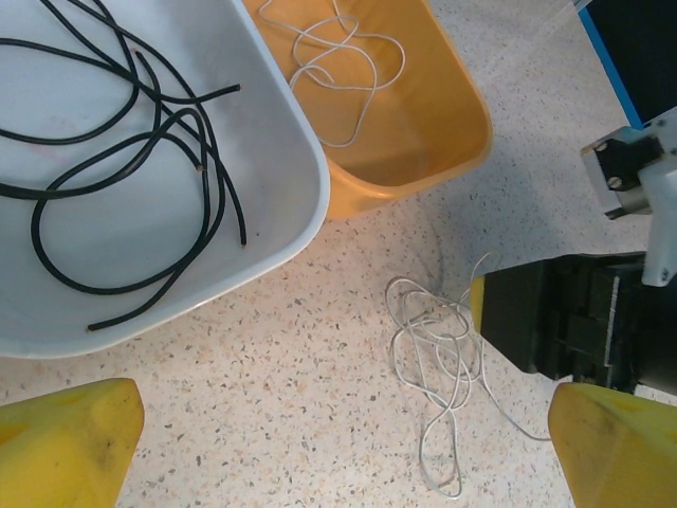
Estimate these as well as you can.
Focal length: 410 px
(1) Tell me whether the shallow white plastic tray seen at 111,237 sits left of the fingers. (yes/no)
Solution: Yes
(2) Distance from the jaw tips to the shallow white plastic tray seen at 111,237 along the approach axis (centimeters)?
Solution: Approximately 11.7 cm.
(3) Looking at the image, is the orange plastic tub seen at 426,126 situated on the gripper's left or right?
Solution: The orange plastic tub seen at 426,126? right.
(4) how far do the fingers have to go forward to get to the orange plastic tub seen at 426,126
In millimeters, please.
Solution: Still 274 mm.
